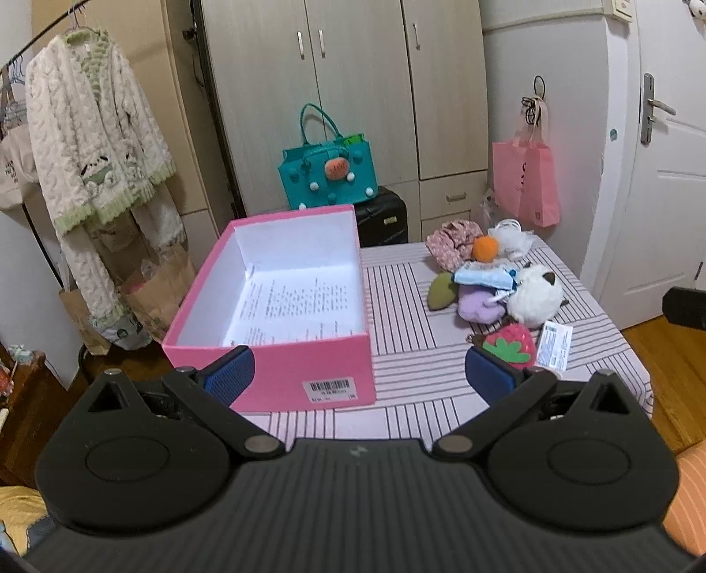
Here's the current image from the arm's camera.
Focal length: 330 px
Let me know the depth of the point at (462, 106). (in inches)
Close to 46.1 inches.
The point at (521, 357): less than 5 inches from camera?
no
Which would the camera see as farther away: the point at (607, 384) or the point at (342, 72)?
The farther one is the point at (342, 72).
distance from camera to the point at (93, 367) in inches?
The camera is 46.1 inches from the point at (93, 367).
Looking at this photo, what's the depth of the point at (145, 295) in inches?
Maybe 39.0 inches.
